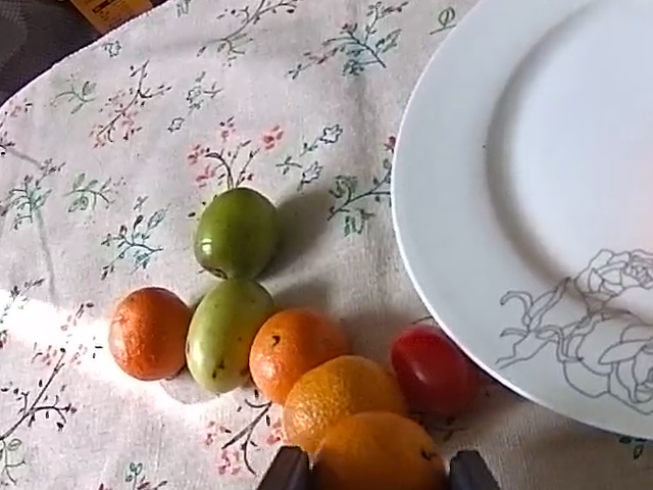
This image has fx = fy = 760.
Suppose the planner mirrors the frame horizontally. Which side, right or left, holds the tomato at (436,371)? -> left
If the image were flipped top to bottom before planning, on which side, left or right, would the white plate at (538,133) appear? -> right
